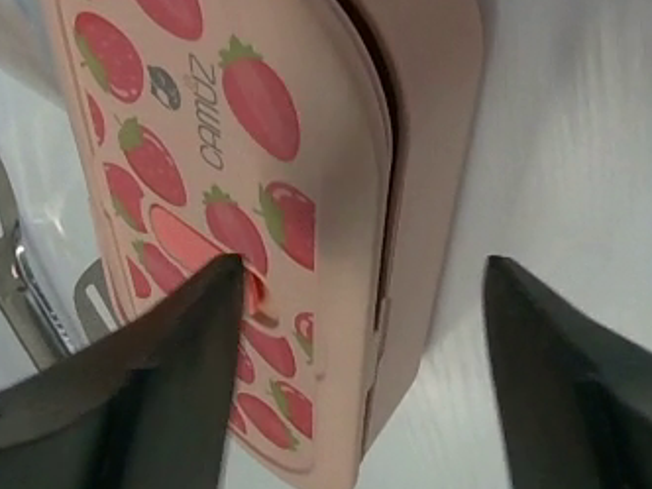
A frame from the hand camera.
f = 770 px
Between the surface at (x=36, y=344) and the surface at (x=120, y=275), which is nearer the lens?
the surface at (x=120, y=275)
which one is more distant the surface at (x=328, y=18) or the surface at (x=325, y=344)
the surface at (x=325, y=344)
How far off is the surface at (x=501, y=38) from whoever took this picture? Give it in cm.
16.8 cm
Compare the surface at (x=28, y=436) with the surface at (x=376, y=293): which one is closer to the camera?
the surface at (x=28, y=436)
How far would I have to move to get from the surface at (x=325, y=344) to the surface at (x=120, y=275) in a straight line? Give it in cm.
8.9 cm
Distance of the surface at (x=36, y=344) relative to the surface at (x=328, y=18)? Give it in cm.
32.6 cm
